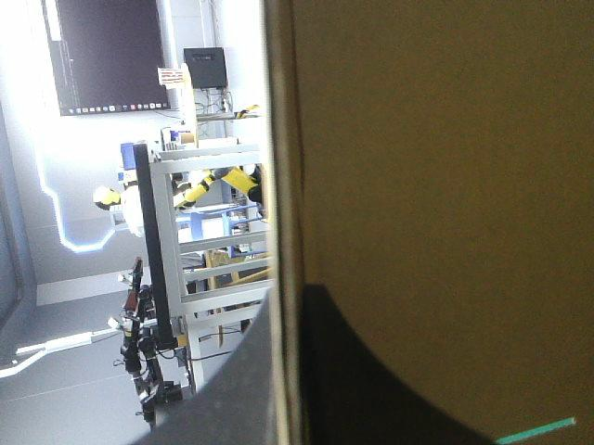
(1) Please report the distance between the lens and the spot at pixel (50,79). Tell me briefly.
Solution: It's about 4.51 metres away.
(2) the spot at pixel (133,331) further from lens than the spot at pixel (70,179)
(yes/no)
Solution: no
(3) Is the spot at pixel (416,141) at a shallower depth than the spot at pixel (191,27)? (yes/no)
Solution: yes
